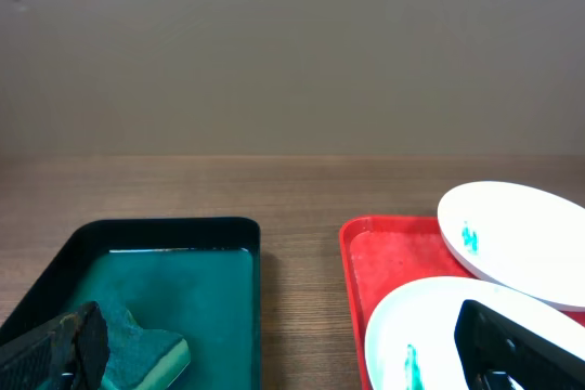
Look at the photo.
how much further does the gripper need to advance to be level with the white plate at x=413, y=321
That'd be 15.2 centimetres.
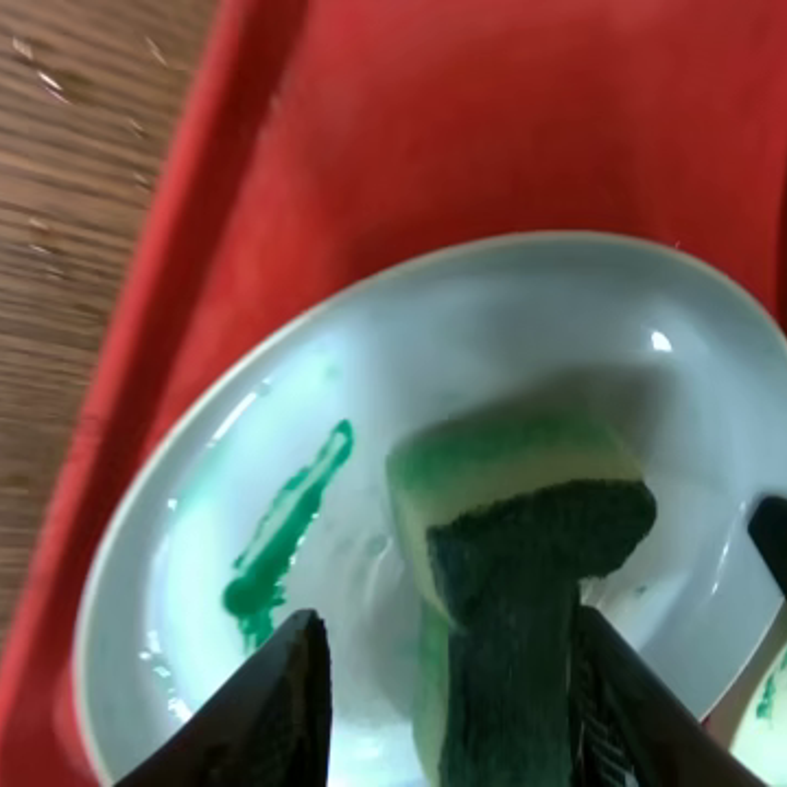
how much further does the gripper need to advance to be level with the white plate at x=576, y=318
That'd be 7.9 centimetres.
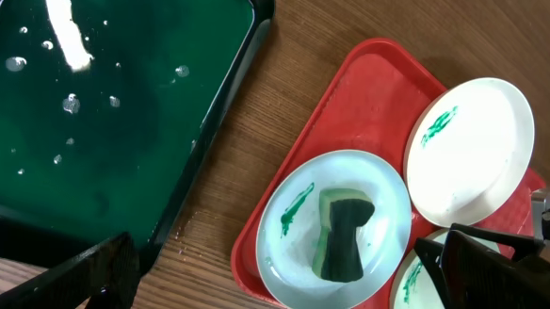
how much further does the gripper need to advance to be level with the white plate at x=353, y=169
That'd be 21.7 centimetres.
